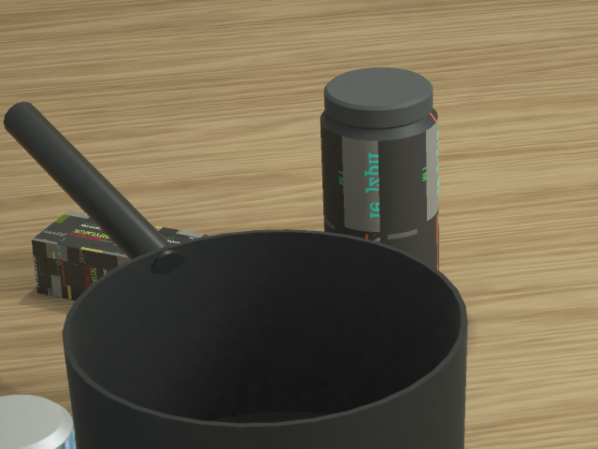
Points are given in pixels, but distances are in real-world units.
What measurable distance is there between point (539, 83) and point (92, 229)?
0.45 m

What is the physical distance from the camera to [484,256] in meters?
1.27

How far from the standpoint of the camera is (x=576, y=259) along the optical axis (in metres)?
1.26

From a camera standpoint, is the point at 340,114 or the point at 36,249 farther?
the point at 36,249

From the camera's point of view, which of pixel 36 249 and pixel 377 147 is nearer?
pixel 377 147

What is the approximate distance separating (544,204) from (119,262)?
30.9 cm

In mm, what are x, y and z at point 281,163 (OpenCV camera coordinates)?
(-13, -44, 1414)

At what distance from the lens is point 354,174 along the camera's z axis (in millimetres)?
1160

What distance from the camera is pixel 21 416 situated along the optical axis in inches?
33.70

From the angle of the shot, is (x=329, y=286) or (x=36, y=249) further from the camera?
(x=36, y=249)

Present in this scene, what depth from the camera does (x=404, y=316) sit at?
1.04 metres

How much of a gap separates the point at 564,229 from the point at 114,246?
0.996 feet

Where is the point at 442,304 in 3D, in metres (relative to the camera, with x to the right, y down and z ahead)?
(0.073, 0.041, 1.002)

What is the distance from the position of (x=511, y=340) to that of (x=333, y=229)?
0.13m

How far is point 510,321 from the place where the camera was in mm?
1191

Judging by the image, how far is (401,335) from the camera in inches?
41.16

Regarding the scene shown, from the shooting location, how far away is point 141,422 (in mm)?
896

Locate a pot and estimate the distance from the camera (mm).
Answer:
(252, 333), 1078 mm
